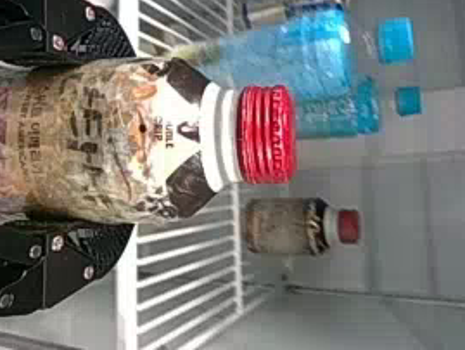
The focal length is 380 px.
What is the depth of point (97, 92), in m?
0.124
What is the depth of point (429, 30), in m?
0.541
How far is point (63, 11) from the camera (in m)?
0.125
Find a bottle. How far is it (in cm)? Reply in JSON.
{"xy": [109, 141], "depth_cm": 11.9}
